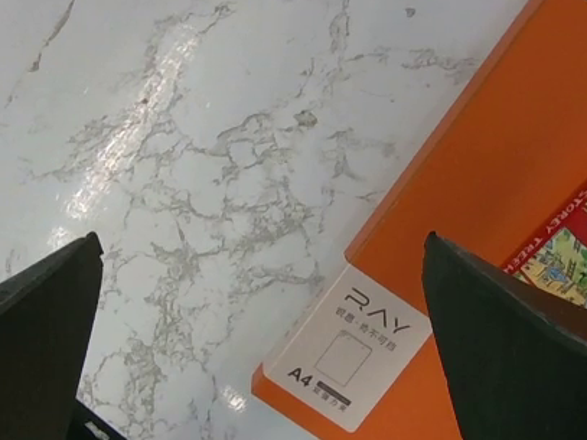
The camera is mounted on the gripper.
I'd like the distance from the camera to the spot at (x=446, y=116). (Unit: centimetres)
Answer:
30.9
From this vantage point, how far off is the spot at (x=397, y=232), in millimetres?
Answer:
305
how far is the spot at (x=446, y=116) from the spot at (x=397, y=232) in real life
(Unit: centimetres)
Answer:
7.0
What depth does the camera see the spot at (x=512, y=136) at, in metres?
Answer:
0.293
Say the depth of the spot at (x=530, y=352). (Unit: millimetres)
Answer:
93
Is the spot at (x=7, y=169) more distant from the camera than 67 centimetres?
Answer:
No.
